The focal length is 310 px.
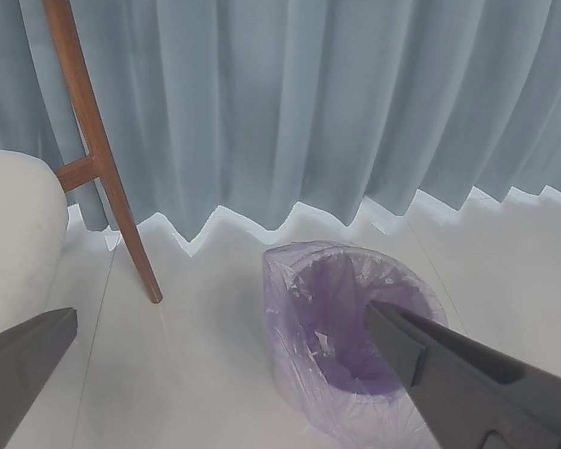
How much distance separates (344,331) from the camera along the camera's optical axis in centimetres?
51.6

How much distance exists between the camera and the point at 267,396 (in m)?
0.540

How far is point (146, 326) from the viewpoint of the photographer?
0.585 m

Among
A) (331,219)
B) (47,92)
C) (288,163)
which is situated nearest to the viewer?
(47,92)

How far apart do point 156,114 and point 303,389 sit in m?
0.531

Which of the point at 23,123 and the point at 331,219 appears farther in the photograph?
the point at 331,219

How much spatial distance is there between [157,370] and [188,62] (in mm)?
556

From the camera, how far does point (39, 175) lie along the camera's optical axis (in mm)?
253

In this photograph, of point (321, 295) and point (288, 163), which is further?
point (288, 163)

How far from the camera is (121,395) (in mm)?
491

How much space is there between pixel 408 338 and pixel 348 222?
28.41 inches

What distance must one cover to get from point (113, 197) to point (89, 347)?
14.20 inches

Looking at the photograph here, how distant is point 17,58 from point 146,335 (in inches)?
22.63

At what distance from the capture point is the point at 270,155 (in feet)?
2.001

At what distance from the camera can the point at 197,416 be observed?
0.497m

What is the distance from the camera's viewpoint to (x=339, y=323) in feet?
1.679

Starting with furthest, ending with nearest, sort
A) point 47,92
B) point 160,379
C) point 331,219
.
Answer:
point 331,219 > point 160,379 > point 47,92

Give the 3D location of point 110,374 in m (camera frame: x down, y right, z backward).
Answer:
(0.295, -0.298, -0.509)

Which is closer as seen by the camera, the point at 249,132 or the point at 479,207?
the point at 249,132

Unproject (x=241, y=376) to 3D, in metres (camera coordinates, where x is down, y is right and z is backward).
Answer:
(0.281, -0.062, -0.557)

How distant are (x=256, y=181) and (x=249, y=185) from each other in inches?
0.92

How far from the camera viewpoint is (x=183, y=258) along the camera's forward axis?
709 mm

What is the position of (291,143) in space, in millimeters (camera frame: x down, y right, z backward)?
(-162, 26, -614)
